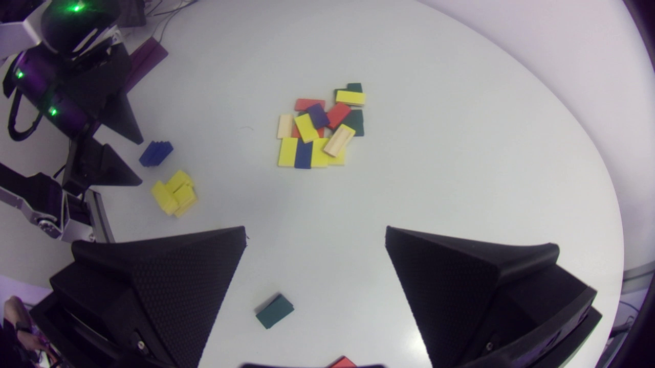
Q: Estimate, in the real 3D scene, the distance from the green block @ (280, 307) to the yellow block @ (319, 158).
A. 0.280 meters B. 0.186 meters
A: B. 0.186 meters
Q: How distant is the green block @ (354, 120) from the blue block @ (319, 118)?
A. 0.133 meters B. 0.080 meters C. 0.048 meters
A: C. 0.048 meters
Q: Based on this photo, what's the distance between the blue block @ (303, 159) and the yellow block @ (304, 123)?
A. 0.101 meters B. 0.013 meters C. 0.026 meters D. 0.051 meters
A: D. 0.051 meters
